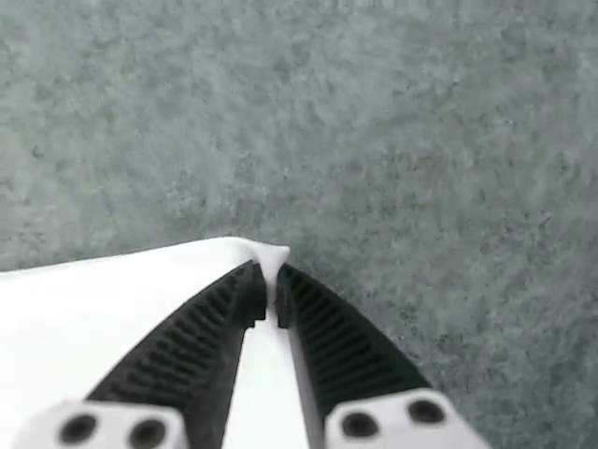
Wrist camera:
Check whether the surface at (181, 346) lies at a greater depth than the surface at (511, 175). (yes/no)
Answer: No
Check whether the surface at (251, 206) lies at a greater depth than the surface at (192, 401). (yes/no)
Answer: Yes
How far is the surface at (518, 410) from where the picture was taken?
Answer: 14.1 centimeters
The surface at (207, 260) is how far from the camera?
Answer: 13.8 centimeters
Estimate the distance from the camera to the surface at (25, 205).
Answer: 13.9 centimeters
